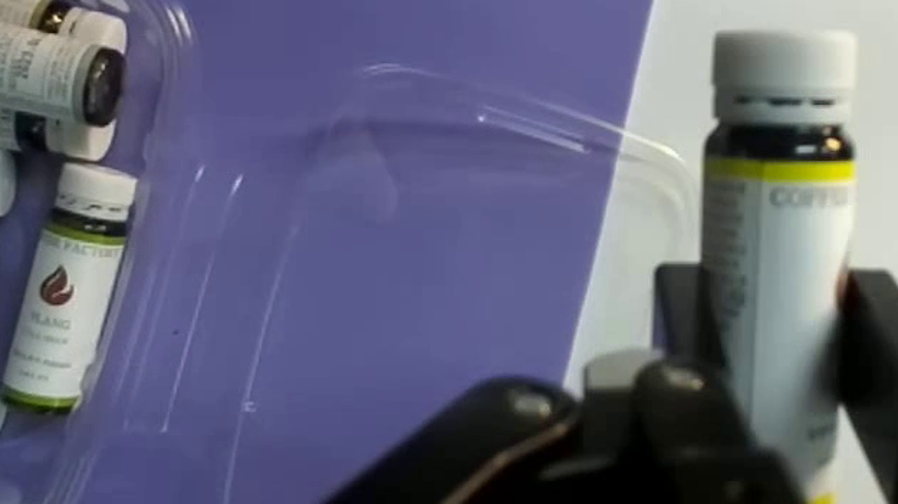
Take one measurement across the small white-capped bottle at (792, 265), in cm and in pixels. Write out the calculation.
True size: about 2.2 cm
Endpoints: (700, 262), (846, 268)
Size in the image = sqrt((846 - 700)^2 + (268 - 262)^2) = 146 px
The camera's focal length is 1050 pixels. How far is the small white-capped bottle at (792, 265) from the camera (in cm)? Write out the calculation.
Distance from the camera = focal length * true size / size in the image = 1050 * 2.2 / 146 = 15.8 cm
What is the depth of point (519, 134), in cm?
36.2
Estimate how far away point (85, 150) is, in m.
0.33
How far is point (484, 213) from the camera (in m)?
0.36
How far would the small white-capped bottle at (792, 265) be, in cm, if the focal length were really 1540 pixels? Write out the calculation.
Distance from the camera = focal length * true size / size in the image = 1540 * 2.2 / 146 = 23.2 cm
